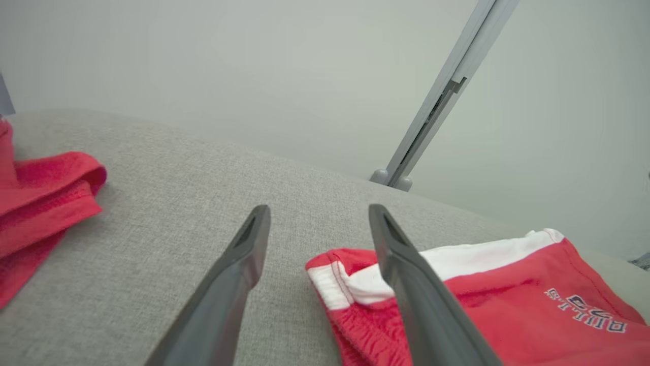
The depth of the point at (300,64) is 20 inches.
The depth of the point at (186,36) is 19 inches.
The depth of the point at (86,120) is 10 inches.
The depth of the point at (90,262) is 5 inches.
